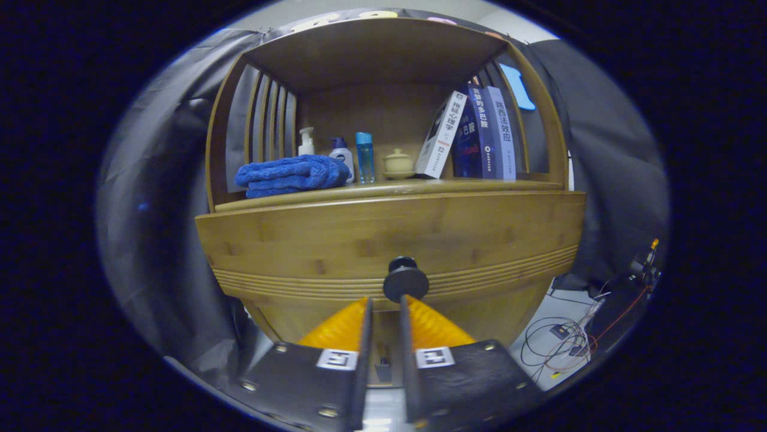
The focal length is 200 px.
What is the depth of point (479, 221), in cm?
20.5
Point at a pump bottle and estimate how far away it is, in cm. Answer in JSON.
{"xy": [307, 142], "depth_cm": 44.2}
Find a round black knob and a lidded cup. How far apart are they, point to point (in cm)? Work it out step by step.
Round black knob: at (405, 279), depth ~ 15.1 cm
Lidded cup: at (398, 163), depth ~ 42.9 cm
Difference in the image plane ~ 21.1 cm
Depth difference = 42.9 - 15.1 = 27.8 cm
Straight-line distance = sqrt(difference in the image plane**2 + depth difference**2) = sqrt(21.1**2 + 27.8**2) = 34.9 cm
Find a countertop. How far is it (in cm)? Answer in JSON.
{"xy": [515, 187], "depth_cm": 21.1}
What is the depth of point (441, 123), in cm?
36.2
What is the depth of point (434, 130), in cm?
41.7
